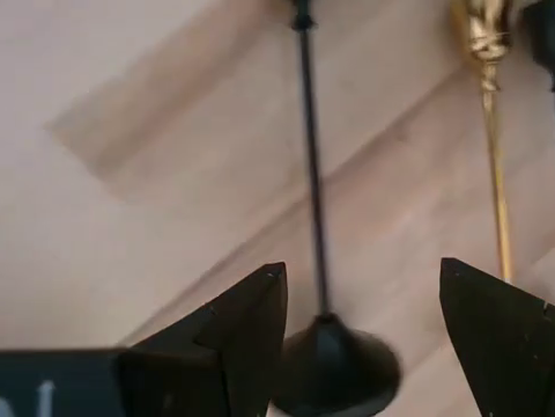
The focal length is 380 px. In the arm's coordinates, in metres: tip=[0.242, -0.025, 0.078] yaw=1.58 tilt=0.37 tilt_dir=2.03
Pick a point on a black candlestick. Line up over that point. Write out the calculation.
Black candlestick: at (341, 374)
Spot straight below the gripper: (295, 216)
Offset right in the picture ≈ 0.009 m
Offset up in the picture ≈ -0.064 m
Picture right, in the arm's axes = (cos(yaw), sin(yaw)) = (cos(1.58), sin(1.58)) = (-0.009, 1.000)
Picture up, in the arm's axes = (-sin(yaw), cos(yaw)) = (-1.000, -0.009)
Move = offset right × picture right + offset up × picture up = 0.009 × (-0.009, 1.000) + (-0.064) × (-1.000, -0.009) = (0.064, 0.010) m
New position = tip + move = (0.242, -0.025) + (0.064, 0.010) = (0.306, -0.015) m
Length of the move = √(0.064² + 0.010²) = 0.065 m
Lined up already (within 0.02 m)? 0.065 ≥ 0.02, so no
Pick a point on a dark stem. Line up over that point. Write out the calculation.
Dark stem: at (302, 22)
Spot straight below the gripper: (295, 216)
Offset right in the picture ≈ 0.004 m
Offset up in the picture ≈ 0.092 m
Picture right, in the arm's axes = (cos(yaw), sin(yaw)) = (cos(1.58), sin(1.58)) = (-0.009, 1.000)
Picture up, in the arm's axes = (-sin(yaw), cos(yaw)) = (-1.000, -0.009)
Move = offset right × picture right + offset up × picture up = 0.004 × (-0.009, 1.000) + 0.092 × (-1.000, -0.009) = (-0.092, 0.003) m
New position = tip + move = (0.242, -0.025) + (-0.092, 0.003) = (0.150, -0.022) m
Length of the move = √((-0.092)² + 0.003²) = 0.092 m
Lined up already (within 0.02 m)? 0.092 ≥ 0.02, so no
